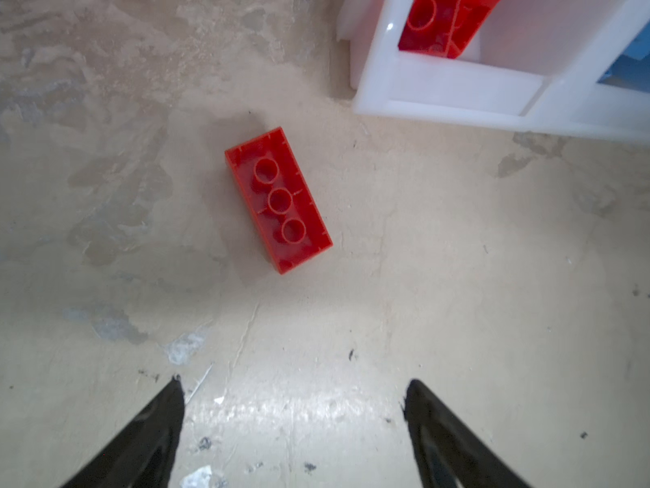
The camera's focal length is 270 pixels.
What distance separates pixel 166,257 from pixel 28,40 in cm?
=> 12.1 centimetres.
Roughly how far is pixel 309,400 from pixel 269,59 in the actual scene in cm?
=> 19.0 centimetres.
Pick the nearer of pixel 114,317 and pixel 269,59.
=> Pixel 114,317.
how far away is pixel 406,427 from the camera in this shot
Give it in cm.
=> 18.6 centimetres.
